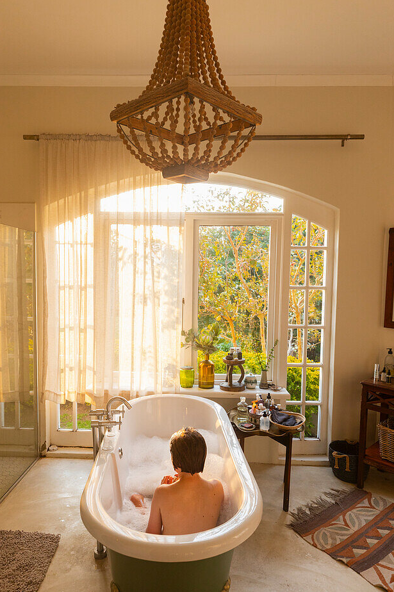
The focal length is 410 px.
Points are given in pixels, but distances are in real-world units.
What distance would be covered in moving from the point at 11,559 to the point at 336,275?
9.24 feet

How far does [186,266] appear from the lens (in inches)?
135

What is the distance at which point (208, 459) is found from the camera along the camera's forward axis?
7.98 feet

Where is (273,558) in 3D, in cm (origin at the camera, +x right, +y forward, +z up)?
(40, 218, -140)

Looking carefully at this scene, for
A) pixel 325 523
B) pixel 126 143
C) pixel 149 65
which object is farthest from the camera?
pixel 149 65

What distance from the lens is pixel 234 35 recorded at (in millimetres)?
2619

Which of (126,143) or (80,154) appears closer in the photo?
(126,143)

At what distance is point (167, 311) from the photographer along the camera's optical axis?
3.14 metres

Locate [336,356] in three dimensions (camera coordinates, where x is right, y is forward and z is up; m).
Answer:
(1.09, 3.26, -0.48)

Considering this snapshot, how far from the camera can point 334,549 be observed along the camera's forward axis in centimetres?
226

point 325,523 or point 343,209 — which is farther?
point 343,209

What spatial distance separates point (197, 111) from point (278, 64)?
671 millimetres

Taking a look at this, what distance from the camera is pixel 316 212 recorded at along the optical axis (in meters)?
3.34

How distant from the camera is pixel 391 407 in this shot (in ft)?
9.39

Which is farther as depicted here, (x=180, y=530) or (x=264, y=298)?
(x=264, y=298)

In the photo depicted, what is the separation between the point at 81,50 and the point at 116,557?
9.76 ft

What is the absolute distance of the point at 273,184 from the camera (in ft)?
10.6

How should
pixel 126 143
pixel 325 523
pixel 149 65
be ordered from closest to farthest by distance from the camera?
pixel 126 143
pixel 325 523
pixel 149 65

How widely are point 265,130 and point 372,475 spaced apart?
2.73 meters

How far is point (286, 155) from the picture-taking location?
3.19m

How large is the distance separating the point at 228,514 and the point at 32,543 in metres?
1.15

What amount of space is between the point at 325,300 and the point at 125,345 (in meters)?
1.65

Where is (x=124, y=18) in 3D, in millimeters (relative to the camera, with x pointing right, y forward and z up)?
(-429, 2437, 1641)
